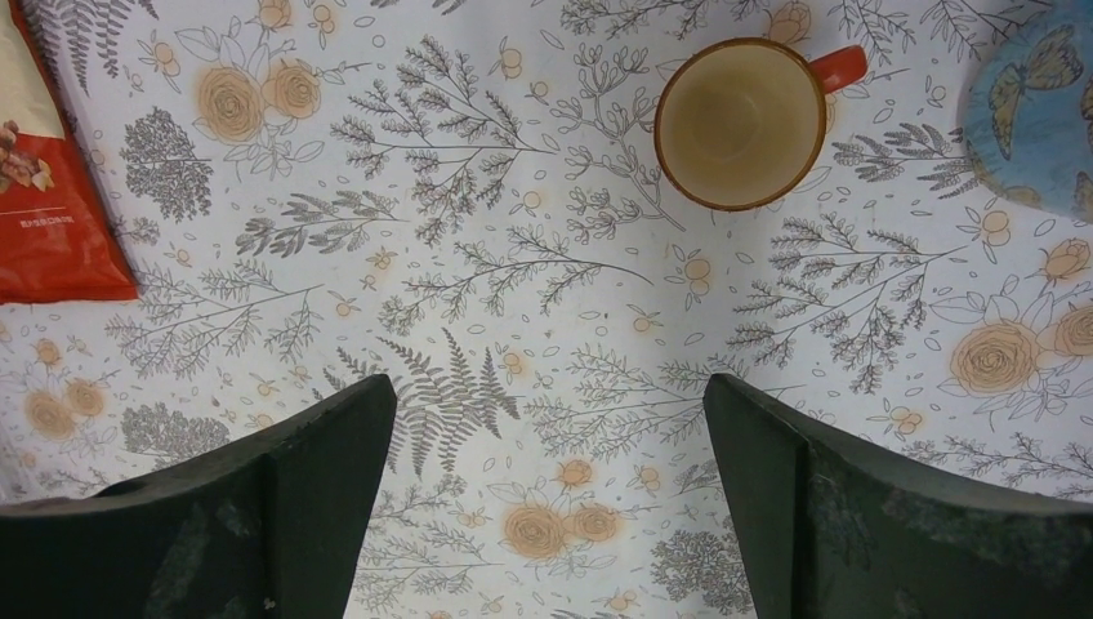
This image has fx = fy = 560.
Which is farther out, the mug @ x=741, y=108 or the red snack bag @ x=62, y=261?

the red snack bag

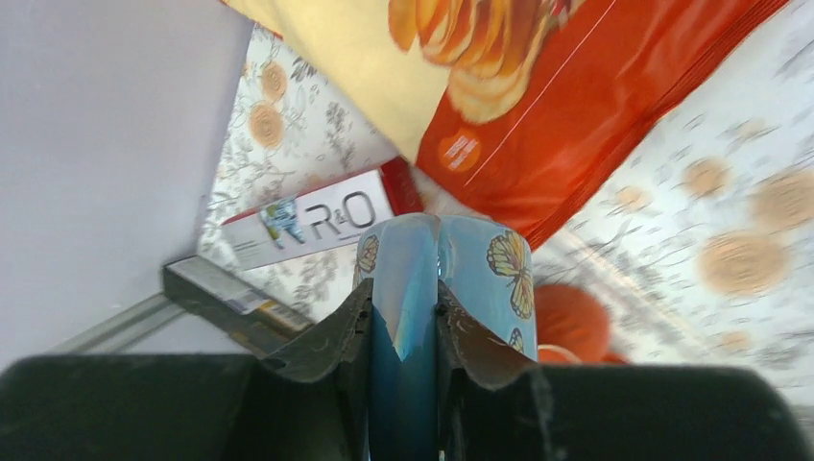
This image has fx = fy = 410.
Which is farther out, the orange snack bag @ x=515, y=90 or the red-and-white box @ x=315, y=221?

the red-and-white box

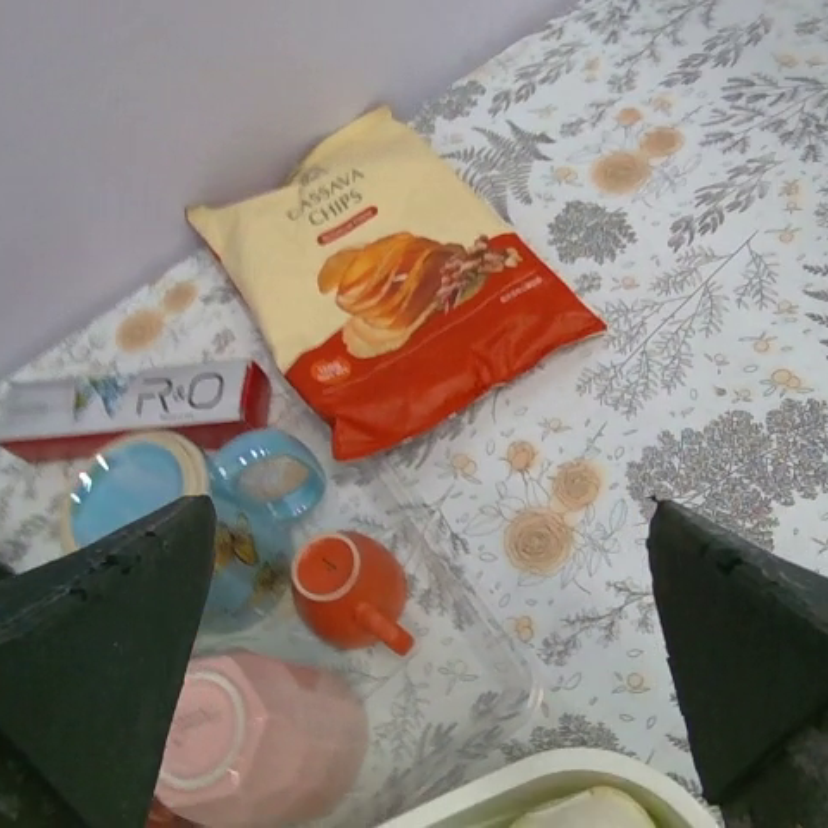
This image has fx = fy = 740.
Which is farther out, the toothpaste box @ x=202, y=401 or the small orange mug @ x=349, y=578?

the toothpaste box

